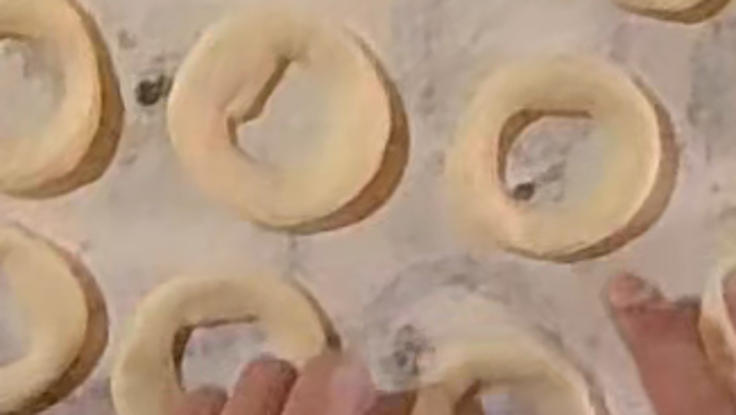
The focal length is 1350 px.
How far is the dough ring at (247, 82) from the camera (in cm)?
42.0
